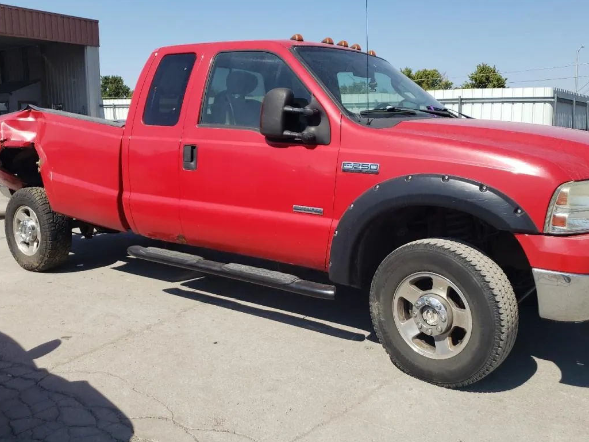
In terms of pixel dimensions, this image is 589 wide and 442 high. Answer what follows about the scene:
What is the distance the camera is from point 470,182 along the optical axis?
319cm

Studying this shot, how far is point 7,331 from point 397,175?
10.0 feet

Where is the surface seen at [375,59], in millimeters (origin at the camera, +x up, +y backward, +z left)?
(1343, -4870, -674)

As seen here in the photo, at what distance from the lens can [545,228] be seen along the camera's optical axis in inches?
119

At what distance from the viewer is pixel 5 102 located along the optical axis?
2776 cm

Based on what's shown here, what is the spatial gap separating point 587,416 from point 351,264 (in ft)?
5.11

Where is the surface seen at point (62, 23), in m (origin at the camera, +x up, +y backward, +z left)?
(8.10, -24.35, 9.47)

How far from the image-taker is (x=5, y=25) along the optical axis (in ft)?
74.8

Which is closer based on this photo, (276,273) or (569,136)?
(569,136)

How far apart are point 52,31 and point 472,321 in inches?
978

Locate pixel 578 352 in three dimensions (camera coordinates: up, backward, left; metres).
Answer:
(-0.89, -3.96, -1.92)

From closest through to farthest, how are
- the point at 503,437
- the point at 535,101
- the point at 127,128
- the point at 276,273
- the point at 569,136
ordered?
the point at 503,437 → the point at 569,136 → the point at 276,273 → the point at 127,128 → the point at 535,101

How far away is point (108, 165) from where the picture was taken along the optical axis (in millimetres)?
4995

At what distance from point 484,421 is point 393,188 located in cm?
135

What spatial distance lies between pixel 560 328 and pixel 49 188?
456 cm

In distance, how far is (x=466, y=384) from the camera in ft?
11.0

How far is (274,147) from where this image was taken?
3.97 meters

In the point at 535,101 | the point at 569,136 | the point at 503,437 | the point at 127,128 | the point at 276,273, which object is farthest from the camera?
the point at 535,101

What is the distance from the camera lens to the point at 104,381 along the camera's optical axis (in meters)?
3.58

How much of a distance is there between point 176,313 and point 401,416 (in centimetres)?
224

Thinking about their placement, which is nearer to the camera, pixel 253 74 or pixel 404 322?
pixel 404 322

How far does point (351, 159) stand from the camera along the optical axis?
3664 millimetres

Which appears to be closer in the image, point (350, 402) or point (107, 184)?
point (350, 402)
